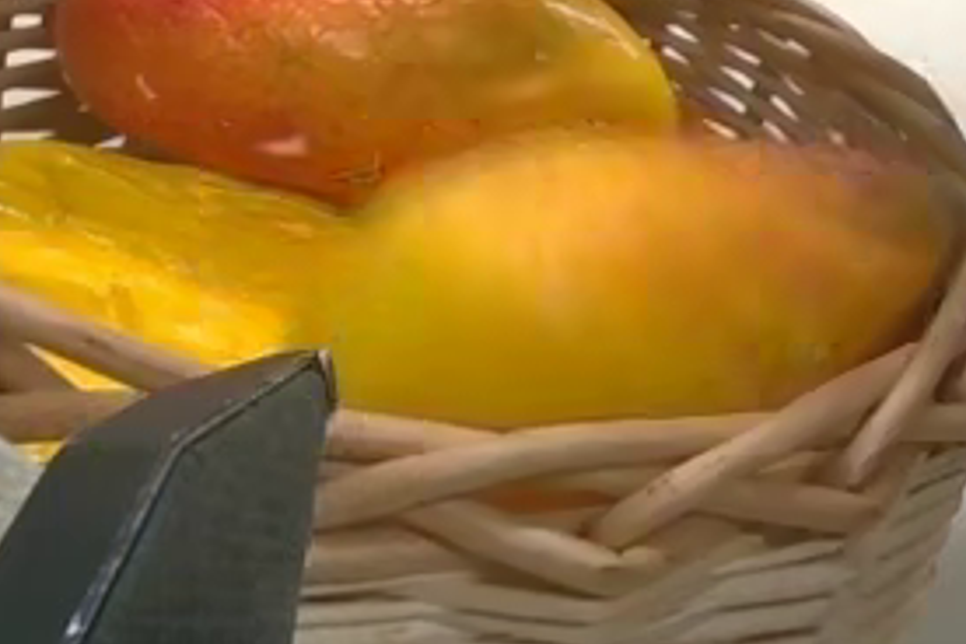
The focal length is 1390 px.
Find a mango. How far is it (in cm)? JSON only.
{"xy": [316, 61], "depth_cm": 24.4}
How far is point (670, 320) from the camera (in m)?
0.184
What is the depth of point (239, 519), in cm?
8.2
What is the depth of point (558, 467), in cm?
14.0
